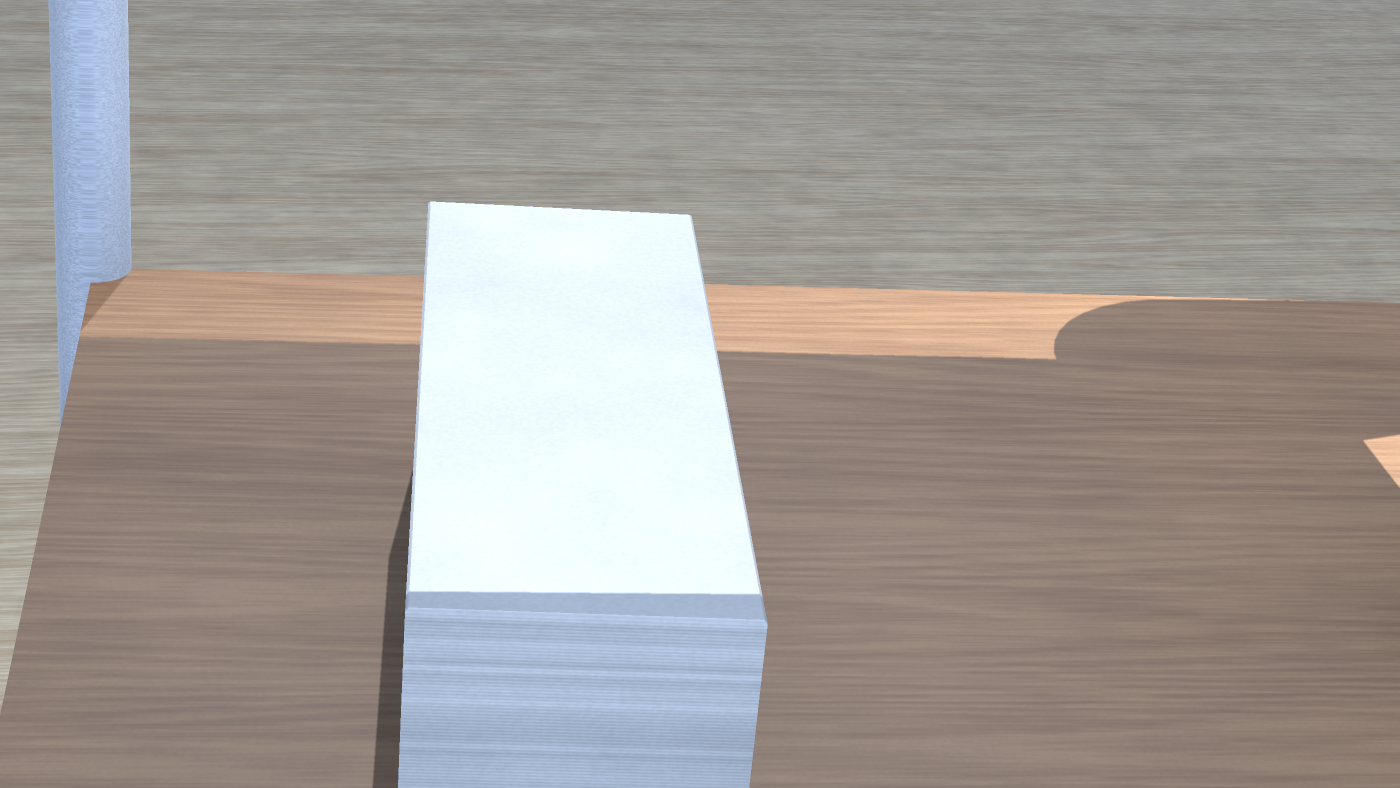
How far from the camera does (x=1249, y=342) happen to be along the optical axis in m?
0.54

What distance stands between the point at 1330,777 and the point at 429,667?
0.15 metres

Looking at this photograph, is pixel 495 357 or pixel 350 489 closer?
pixel 495 357

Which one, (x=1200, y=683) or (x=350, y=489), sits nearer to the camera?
(x=1200, y=683)

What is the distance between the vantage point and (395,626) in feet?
1.34

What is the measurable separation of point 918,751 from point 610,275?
93 millimetres

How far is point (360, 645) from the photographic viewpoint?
0.40 metres

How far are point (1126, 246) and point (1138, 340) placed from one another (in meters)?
3.39

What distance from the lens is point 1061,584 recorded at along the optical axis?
0.44m

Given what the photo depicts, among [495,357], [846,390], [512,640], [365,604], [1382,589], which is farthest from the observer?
[846,390]

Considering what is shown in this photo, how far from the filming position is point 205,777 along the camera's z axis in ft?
1.20

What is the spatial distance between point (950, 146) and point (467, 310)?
151.35 inches

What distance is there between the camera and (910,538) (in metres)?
0.45

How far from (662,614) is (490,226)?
0.418ft

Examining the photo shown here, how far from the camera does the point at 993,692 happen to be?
0.41m

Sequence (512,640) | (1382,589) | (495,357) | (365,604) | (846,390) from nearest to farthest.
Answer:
(512,640)
(495,357)
(365,604)
(1382,589)
(846,390)

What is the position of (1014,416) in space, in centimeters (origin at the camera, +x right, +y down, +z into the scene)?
(6.1, 0.4, 49.7)

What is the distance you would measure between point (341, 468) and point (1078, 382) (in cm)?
15.3

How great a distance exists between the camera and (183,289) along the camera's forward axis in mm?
517

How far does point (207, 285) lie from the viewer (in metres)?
0.52

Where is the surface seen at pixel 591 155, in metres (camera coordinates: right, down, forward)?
(-0.171, -0.376, 4.022)

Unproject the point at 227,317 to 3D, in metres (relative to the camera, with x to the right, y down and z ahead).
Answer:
(-0.094, -0.015, 0.507)

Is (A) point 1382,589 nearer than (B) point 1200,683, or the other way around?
(B) point 1200,683
